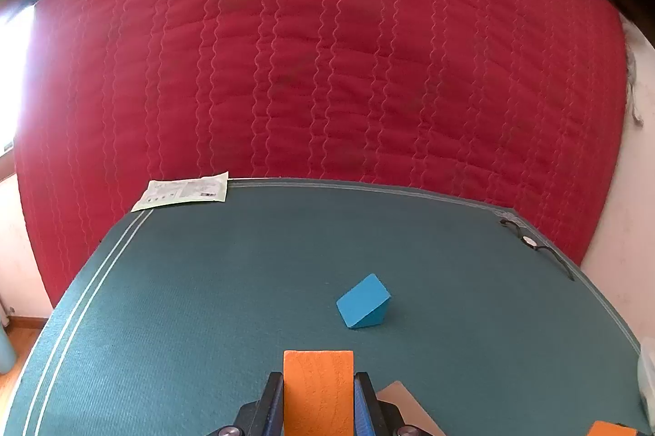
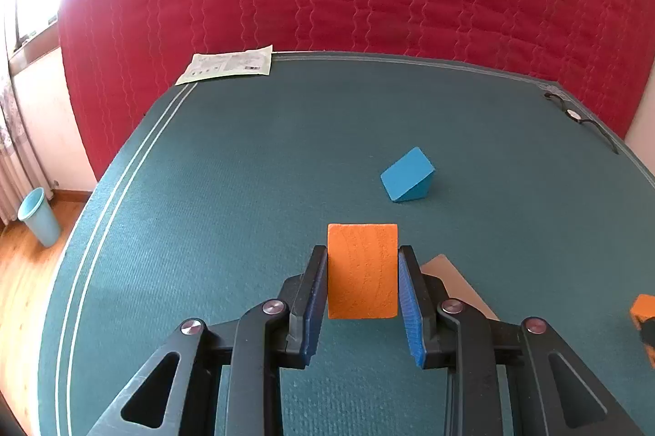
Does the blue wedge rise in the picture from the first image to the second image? Yes
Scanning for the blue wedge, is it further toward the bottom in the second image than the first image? No
